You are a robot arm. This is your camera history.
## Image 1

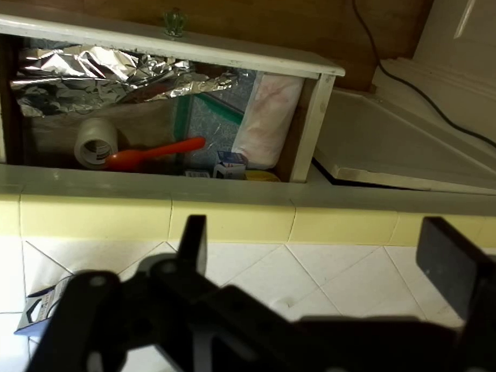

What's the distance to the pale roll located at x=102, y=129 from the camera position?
21.4 inches
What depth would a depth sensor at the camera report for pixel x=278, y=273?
21.6 inches
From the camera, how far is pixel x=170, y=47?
18.1 inches
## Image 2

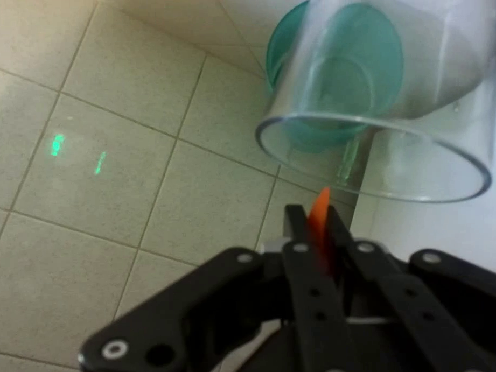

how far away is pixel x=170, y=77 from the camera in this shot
14.7 inches
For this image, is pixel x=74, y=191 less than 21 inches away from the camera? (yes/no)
Yes
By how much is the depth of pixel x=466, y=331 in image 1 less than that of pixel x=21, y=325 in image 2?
9.0 inches
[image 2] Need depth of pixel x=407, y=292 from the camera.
3.9 inches
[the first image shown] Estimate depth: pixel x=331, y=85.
21.6 inches
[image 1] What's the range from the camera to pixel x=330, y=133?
31.4 inches
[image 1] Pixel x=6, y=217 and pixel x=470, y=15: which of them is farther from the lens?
Pixel x=470, y=15
